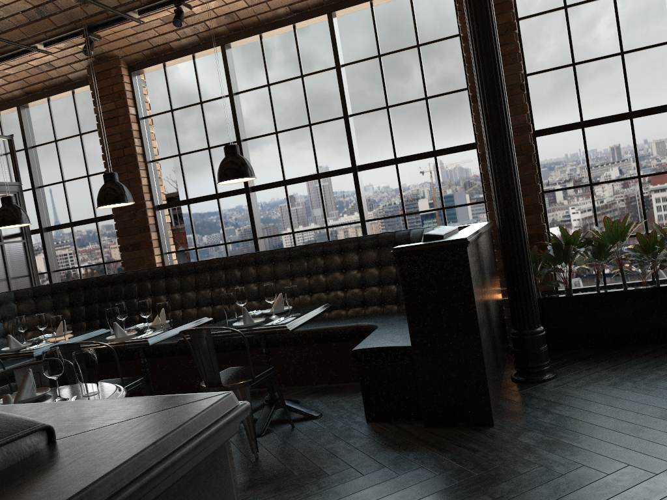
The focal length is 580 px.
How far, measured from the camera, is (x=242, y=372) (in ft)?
13.0

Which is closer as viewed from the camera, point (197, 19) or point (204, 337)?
point (204, 337)

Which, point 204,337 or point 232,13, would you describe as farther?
point 232,13

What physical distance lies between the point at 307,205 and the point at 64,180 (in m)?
3.24

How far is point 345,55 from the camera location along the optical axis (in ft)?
19.0

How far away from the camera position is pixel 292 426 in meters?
4.03

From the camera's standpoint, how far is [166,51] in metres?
6.37

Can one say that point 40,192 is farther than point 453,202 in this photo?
Yes

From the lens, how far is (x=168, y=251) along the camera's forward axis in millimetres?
6723

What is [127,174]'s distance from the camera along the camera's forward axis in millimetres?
6556

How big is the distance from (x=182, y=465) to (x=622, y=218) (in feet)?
17.2

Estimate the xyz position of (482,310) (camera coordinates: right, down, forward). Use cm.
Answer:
(96, 39, 372)

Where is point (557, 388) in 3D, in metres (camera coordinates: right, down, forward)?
(1.53, 0.95, 3.96)

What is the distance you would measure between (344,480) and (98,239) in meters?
5.12

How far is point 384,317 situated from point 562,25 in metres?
3.03

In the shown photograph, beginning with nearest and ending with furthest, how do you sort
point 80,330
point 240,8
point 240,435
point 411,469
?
point 411,469 < point 240,435 < point 240,8 < point 80,330

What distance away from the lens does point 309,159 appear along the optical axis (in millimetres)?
6033

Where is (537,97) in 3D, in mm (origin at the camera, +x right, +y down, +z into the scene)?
(1854, -1381, 5243)

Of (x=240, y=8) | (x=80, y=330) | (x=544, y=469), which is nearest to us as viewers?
(x=544, y=469)

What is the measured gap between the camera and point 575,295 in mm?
4754

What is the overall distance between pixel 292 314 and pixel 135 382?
1.26m

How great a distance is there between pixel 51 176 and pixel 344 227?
12.8ft

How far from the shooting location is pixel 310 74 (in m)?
5.93
